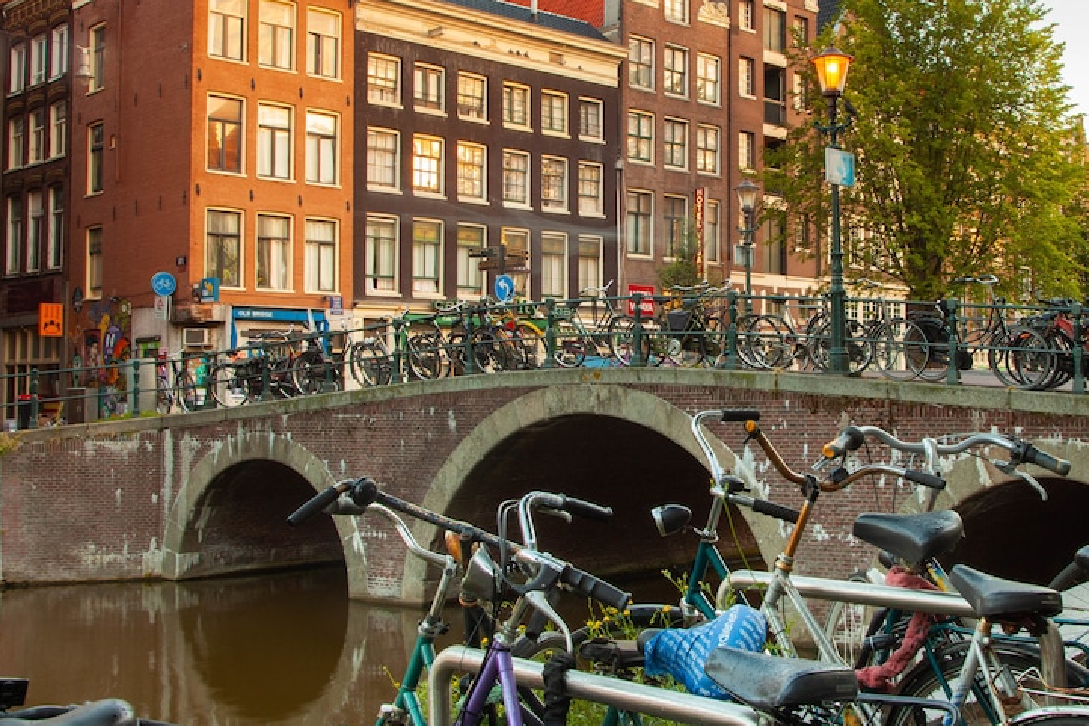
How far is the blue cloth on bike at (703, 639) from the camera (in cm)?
341.8
